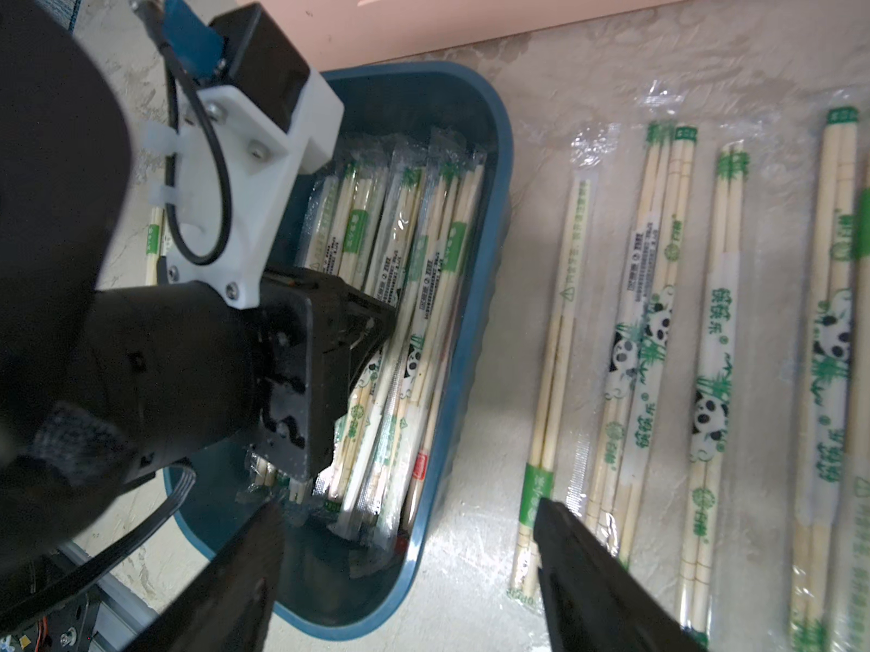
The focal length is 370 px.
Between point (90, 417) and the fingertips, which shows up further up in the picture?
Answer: Point (90, 417).
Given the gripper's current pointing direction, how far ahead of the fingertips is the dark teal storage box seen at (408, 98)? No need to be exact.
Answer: 0.16 m.
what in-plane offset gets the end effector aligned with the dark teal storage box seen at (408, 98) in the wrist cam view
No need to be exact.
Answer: 0.00 m left; 0.10 m up.
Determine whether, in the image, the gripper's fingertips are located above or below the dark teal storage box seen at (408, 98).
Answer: Below.
